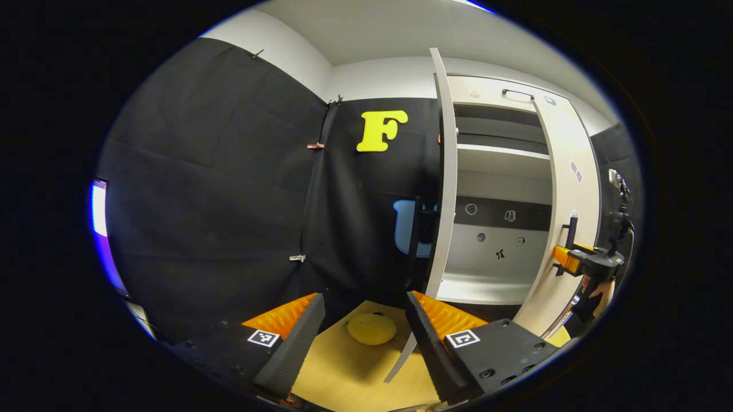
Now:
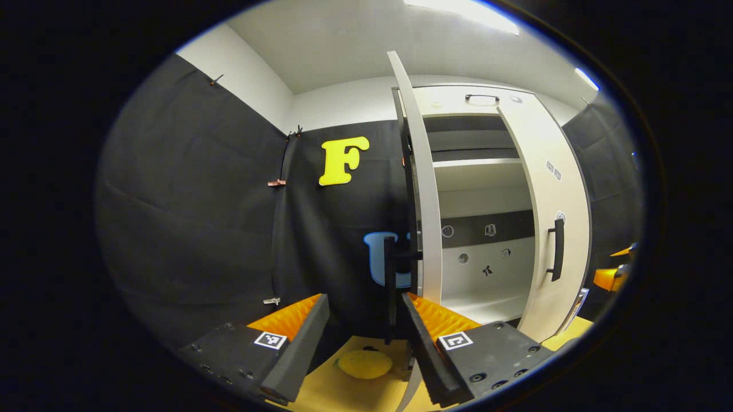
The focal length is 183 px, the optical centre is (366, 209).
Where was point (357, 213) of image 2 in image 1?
[390, 182]
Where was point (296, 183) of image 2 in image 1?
[334, 147]
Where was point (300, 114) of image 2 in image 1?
[341, 85]
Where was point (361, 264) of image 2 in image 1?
[387, 229]
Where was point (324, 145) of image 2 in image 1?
[363, 115]
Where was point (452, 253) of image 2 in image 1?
[471, 230]
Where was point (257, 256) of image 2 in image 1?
[291, 213]
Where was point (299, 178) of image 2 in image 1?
[337, 143]
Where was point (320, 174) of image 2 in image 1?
[358, 141]
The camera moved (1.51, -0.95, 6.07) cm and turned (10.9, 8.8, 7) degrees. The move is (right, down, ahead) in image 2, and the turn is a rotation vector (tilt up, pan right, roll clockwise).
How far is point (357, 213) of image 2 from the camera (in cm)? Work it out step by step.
In image 1: (390, 182)
Lens distortion: small
With the camera's turn undone = (390, 182) rotated by (-10.9, -8.8, -7) degrees = (360, 216)
Shift in x = 360 - 357 = 3 px, too small to triangulate
Depth by eye ~ 93.6 cm
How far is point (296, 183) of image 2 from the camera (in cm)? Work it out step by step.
In image 1: (334, 147)
Lens distortion: too large to triangulate
Depth by eye ~ 98.8 cm
